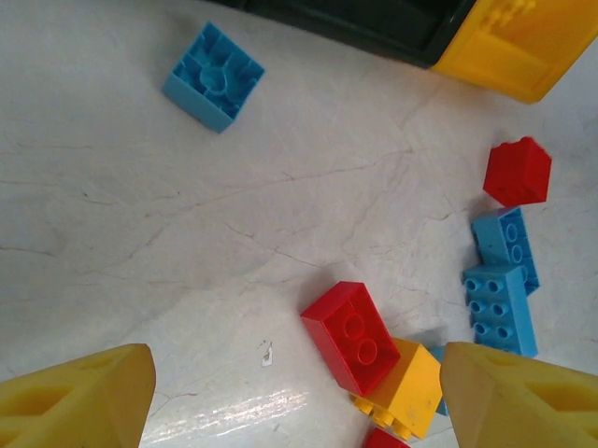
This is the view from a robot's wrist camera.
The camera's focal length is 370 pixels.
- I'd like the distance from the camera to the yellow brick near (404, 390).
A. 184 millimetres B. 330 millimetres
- A. 184 millimetres
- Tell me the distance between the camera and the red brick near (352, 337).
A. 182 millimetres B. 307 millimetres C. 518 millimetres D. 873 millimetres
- A. 182 millimetres
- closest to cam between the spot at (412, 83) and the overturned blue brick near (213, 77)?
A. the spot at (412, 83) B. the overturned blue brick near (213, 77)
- B. the overturned blue brick near (213, 77)
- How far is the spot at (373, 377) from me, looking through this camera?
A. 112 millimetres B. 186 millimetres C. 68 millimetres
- B. 186 millimetres
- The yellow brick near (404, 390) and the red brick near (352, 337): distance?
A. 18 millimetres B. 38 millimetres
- B. 38 millimetres
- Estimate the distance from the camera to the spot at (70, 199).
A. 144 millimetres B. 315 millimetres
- A. 144 millimetres
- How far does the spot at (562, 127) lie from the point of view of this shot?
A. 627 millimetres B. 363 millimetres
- B. 363 millimetres
